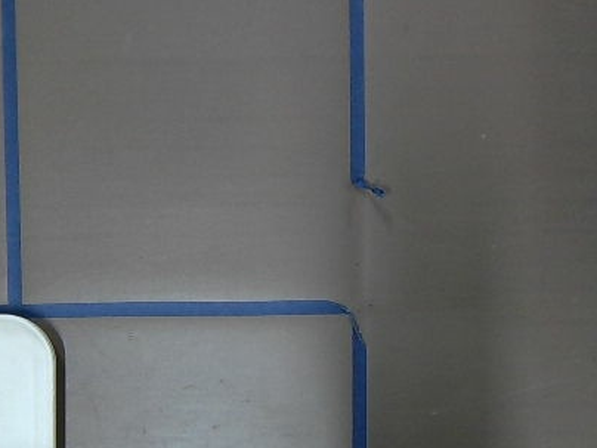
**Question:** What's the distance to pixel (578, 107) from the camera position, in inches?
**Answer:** 18.5 inches

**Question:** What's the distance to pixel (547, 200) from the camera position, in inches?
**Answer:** 18.4 inches

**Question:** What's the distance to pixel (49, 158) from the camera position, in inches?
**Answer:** 19.2 inches

